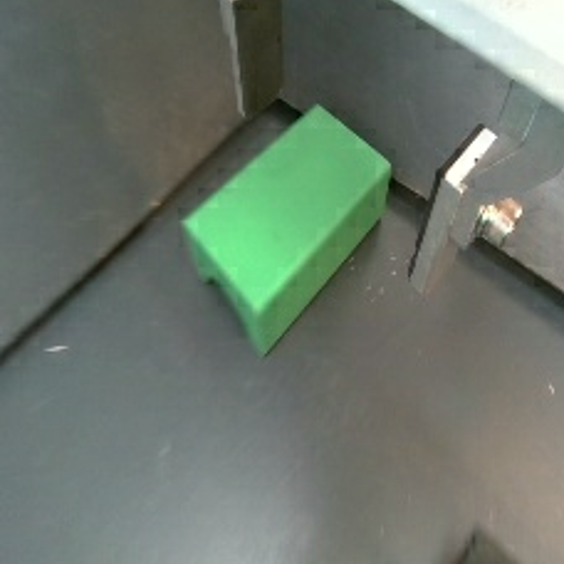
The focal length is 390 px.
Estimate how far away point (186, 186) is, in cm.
25.2
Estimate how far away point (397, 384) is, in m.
0.195
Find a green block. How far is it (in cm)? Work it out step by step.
Position in the image: (288, 221)
Endpoints: (224, 288), (354, 136)
Size in the image = sqrt((354 - 224)^2 + (288 - 136)^2) = 200 px
Actual size ≈ 9.9 cm
Distance from the camera = focal length * actual size / size in the image = 390 * 9.9 / 200 = 19.3 cm
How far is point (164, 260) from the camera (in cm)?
22.6
